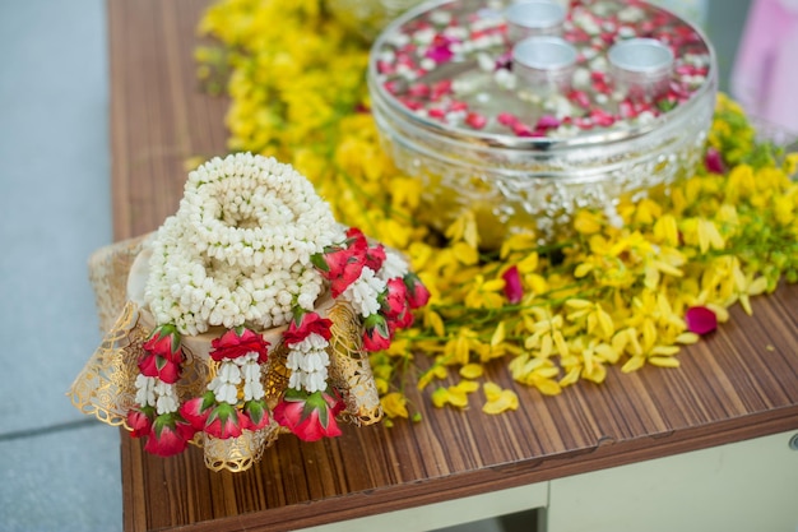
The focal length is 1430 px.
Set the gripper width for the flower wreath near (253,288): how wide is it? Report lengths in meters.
0.200 meters
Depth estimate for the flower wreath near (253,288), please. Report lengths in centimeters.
95.8 centimeters
